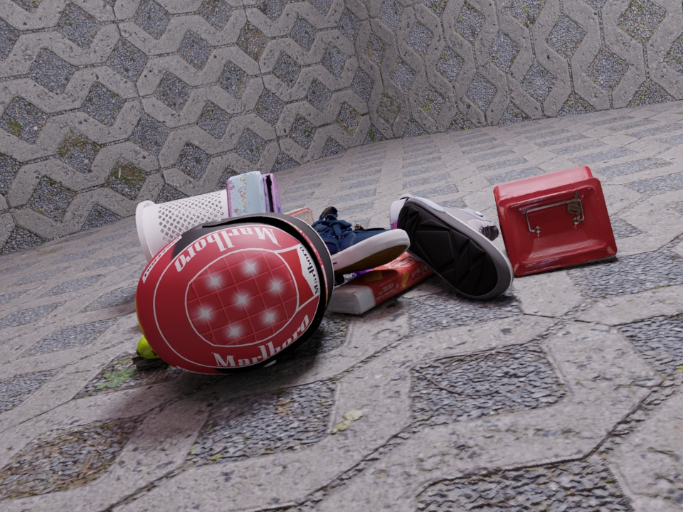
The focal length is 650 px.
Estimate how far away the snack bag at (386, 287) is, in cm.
103.8
